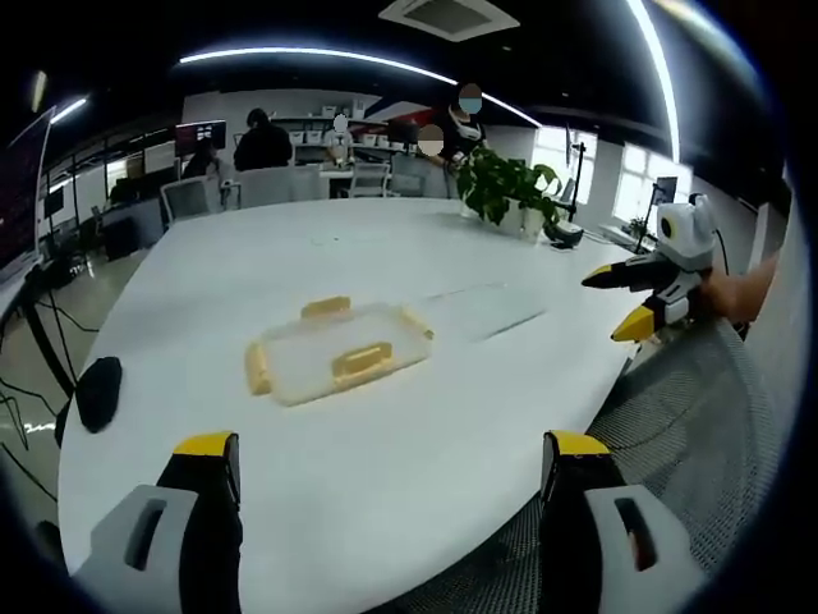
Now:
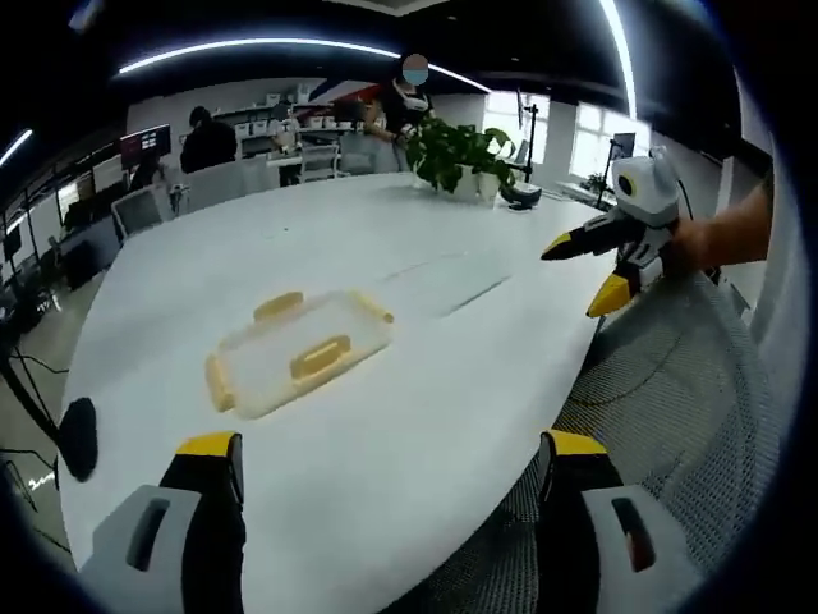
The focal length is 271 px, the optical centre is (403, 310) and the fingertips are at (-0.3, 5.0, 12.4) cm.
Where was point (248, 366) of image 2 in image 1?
[290, 357]
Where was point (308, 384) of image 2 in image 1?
[348, 382]
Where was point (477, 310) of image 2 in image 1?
[513, 338]
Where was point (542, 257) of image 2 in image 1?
[582, 283]
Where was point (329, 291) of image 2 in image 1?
[375, 301]
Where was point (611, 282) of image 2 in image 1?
[638, 311]
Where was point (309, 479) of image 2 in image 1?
[333, 472]
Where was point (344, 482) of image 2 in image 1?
[366, 480]
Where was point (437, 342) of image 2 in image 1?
[473, 363]
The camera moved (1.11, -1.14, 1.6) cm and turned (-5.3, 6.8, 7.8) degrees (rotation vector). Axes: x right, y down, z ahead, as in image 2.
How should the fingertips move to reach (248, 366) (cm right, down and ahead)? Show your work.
Match in image 1: (290, 357)
Lens distortion: too large to triangulate
Estimated depth ≈ 23.0 cm
Right of the camera ≈ -15.1 cm
Down from the camera ≈ 5.5 cm
From the fingertips = (right, down, depth) - fingertips = (-15.1, 5.5, 23.0) - (-0.3, 5.0, 12.4) = (-14.8, 0.5, 10.6) cm
Between the fingers? no
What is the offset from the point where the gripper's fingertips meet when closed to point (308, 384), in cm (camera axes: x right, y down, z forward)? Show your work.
Match in image 1: (348, 382)
Lens distortion: too large to triangulate
Estimated depth ≈ 21.6 cm
Right of the camera ≈ -8.1 cm
Down from the camera ≈ 6.3 cm
From the fingertips = (right, down, depth) - fingertips = (-8.1, 6.3, 21.6) - (-0.3, 5.0, 12.4) = (-7.8, 1.3, 9.2) cm
Between the fingers? no
